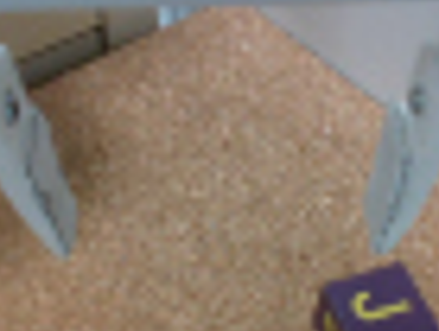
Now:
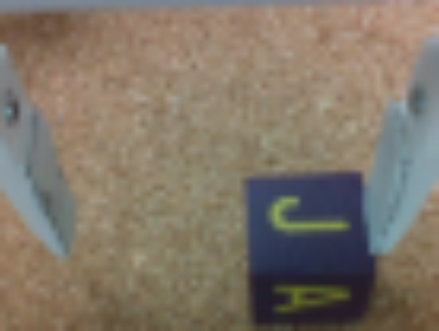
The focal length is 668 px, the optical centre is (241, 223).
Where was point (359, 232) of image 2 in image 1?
[421, 307]
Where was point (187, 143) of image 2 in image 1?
[234, 258]
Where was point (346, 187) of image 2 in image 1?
[398, 276]
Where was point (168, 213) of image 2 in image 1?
[244, 320]
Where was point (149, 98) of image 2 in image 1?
[188, 227]
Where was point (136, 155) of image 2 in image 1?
[198, 278]
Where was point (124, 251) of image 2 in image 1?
out of view
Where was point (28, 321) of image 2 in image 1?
out of view
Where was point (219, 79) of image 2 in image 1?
[237, 200]
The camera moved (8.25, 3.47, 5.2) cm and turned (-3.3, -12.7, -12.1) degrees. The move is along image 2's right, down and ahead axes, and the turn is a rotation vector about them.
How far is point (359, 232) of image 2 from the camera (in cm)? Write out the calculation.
In image 1: (421, 307)
Lens distortion: small
Without the rotation = (421, 307) rotated by (3.3, 12.7, 12.1) degrees = (569, 329)
Parallax in x = 569 - 359 = 210 px
Pixels from centre = 569 - 241 = 328 px
Depth = (focal length * move right - pixels from centre * move ahead) / parallax = (668 * 8.25 - 328 * 5.2) / 210 = (5511 - 1705.6) / 210 = 3805.4 / 210 = 18.1 cm
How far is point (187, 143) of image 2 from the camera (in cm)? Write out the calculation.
In image 1: (234, 258)
Lens distortion: small
Without the rotation = (234, 258) rotated by (3.3, 12.7, 12.1) degrees = (380, 234)
Parallax in x = 380 - 187 = 193 px
Pixels from centre = 380 - 241 = 139 px
Depth = (focal length * move right - pixels from centre * move ahead) / parallax = (668 * 8.25 - 139 * 5.2) / 193 = (5511 - 722.8) / 193 = 4788.2 / 193 = 24.8 cm
